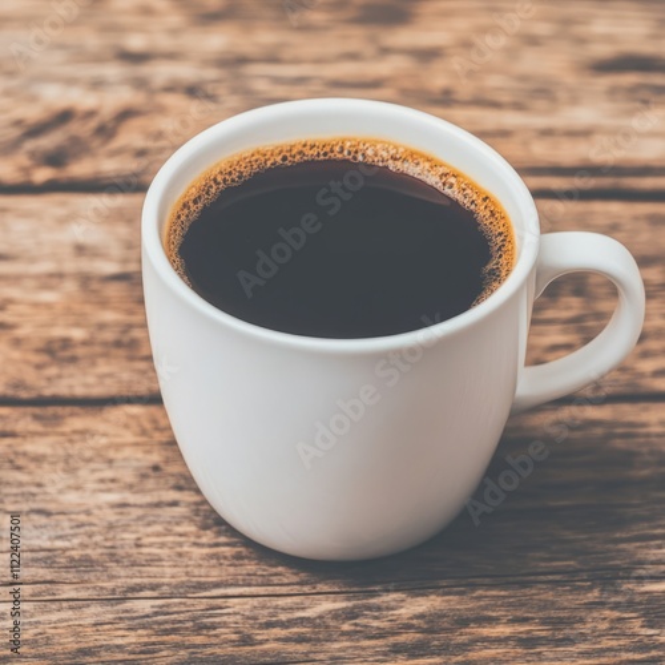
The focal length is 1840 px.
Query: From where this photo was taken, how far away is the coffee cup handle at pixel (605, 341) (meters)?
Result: That's 0.418 meters.
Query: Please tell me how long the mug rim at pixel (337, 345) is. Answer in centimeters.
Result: Maybe 8.4 centimeters.
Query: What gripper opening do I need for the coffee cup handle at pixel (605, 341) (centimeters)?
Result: Around 2.5 centimeters across.
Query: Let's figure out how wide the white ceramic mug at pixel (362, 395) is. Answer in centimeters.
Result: It measures about 9.7 centimeters.
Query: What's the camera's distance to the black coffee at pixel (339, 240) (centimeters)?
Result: The black coffee at pixel (339, 240) sits about 42.2 centimeters away.
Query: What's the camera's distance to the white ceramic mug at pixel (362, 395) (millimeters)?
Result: About 375 millimeters from the camera.
